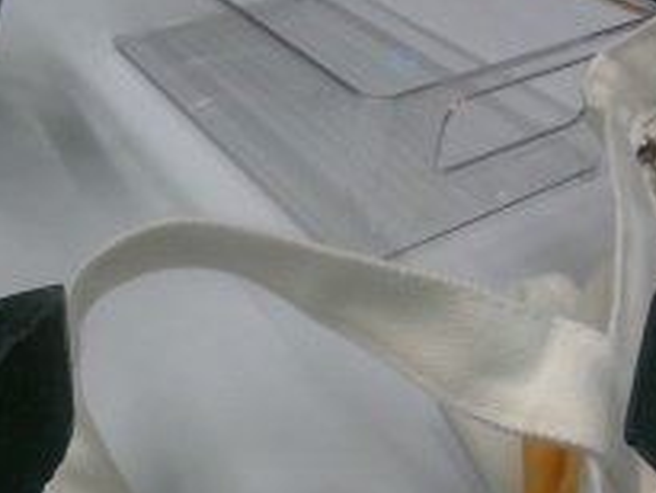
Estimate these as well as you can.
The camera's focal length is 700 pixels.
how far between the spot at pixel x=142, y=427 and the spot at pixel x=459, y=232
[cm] 15.8 centimetres
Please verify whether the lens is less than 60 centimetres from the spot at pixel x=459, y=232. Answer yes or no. Yes
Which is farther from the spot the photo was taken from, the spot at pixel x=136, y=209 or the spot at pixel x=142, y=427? The spot at pixel x=136, y=209
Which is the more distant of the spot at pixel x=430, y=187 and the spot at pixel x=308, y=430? The spot at pixel x=430, y=187
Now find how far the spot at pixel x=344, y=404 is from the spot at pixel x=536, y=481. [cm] 7.7 centimetres
